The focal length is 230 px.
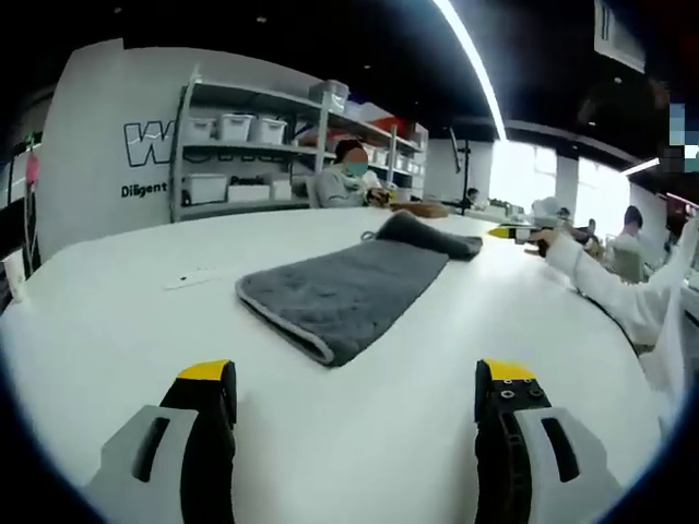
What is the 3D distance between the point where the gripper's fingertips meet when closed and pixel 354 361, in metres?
0.046

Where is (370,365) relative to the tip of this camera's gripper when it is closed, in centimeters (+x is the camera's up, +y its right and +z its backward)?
(-2.7, 1.5, -3.6)

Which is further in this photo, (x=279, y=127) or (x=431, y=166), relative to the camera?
(x=431, y=166)

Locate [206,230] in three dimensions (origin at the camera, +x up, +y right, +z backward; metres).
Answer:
(0.087, -0.415, -0.555)

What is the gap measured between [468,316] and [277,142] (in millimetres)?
2259

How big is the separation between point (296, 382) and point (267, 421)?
0.124 ft

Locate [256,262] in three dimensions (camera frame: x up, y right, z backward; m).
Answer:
(-0.001, -0.157, -0.347)

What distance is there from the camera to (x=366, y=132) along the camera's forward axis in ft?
10.746

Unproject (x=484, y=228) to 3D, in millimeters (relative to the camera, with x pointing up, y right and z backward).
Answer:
(174, 687, -1081)

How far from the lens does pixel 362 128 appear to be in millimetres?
2985

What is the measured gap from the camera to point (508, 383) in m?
0.072

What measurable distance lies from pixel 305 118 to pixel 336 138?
69.7 centimetres

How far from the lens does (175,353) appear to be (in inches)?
5.25

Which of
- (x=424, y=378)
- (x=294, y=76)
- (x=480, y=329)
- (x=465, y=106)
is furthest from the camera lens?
(x=465, y=106)

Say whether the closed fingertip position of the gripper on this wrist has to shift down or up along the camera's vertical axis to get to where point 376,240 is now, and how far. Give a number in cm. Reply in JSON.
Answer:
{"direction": "up", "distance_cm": 9.6}

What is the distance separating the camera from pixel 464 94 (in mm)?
2928

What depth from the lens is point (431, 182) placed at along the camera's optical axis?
5.681 metres

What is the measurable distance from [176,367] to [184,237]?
1.605ft

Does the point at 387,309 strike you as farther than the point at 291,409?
Yes

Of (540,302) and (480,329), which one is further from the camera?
(540,302)

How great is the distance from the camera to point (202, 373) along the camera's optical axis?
8.1cm

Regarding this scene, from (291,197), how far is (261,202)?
1.557 feet

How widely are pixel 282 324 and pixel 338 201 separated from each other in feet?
5.058

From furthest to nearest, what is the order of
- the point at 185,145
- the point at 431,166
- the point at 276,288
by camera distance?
1. the point at 431,166
2. the point at 185,145
3. the point at 276,288

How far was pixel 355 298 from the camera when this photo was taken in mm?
240

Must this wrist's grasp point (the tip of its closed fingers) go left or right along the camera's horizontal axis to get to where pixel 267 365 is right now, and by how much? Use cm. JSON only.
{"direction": "left", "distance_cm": 6.1}

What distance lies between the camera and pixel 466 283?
1.081 feet
